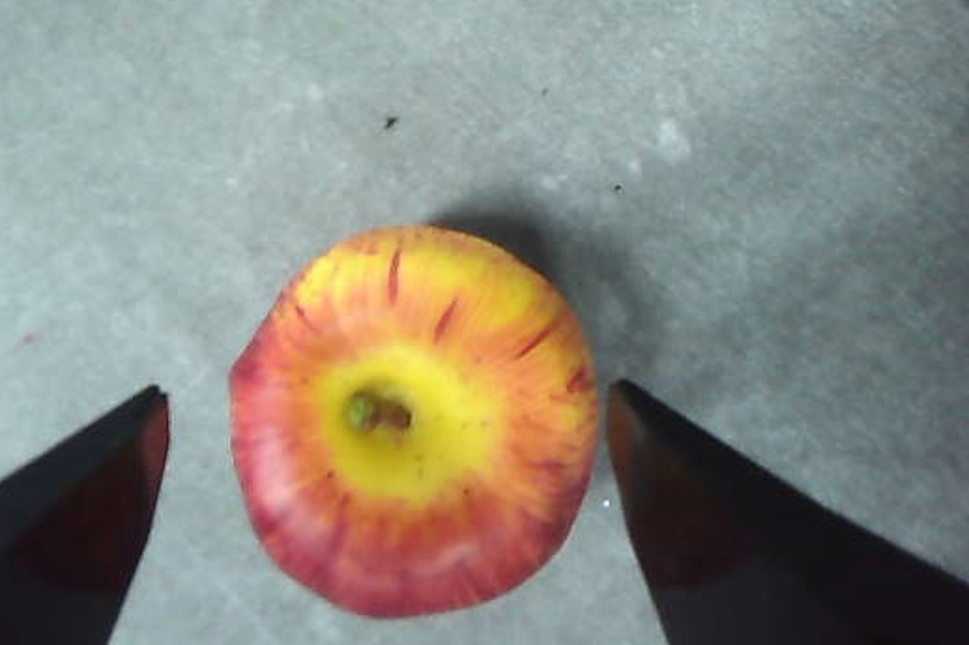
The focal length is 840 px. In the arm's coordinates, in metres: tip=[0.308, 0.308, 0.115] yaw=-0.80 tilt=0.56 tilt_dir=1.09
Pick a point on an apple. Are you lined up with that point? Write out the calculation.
Apple: at (414, 417)
Going straight down, the gripper lands at: (415, 402)
Gap right in the picture ≈ -0.001 m
Gap up in the picture ≈ -0.002 m
Picture right, in the arm's axes = (cos(yaw), sin(yaw)) = (cos(-0.80), sin(-0.80)) = (0.697, -0.717)
Picture up, in the arm's axes = (-sin(yaw), cos(yaw)) = (0.717, 0.697)
Move = gap right * picture right + gap up * picture up = -0.001 * (0.697, -0.717) + (-0.002) * (0.717, 0.697) = (-0.002, -0.001) m
Target = tip + move = (0.308, 0.308) + (-0.002, -0.001) = (0.306, 0.307) m
Distance to move = sqrt((-0.002)^2 + (-0.001)^2) = 0.002 m
Lined up (within 0.02 m)? 0.002 < 0.02, so yes
